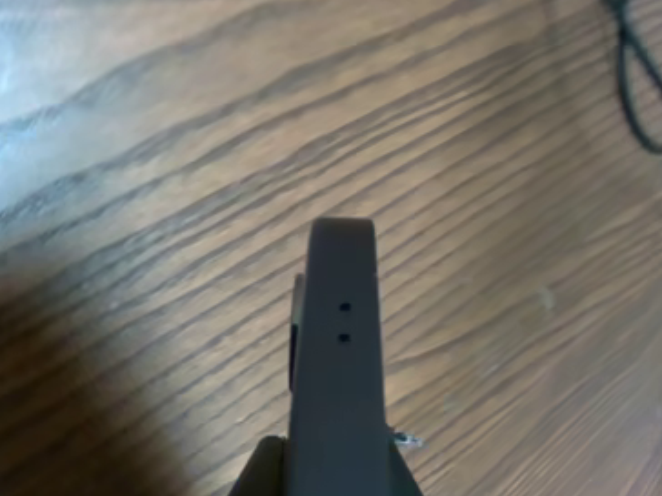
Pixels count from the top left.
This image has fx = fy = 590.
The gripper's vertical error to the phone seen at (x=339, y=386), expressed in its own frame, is 0.7 in up.
